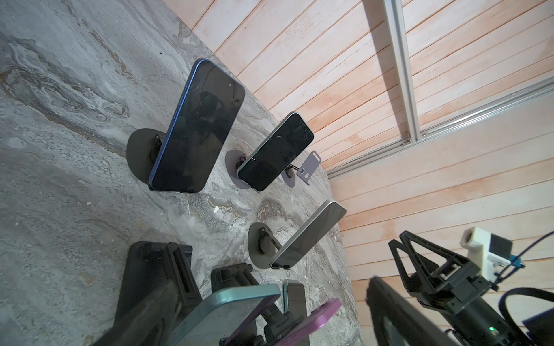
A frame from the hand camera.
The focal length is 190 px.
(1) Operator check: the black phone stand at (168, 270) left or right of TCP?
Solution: Left, as far as I can tell.
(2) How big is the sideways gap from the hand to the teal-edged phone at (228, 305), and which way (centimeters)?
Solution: My estimate is 2.7 centimeters to the left.
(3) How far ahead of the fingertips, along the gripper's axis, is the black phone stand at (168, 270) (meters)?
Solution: Around 0.069 meters forward.
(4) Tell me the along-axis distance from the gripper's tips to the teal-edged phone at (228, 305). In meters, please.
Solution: Approximately 0.009 meters.
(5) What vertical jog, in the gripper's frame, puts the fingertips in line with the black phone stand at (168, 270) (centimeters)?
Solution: You'd move 7.4 centimeters down.
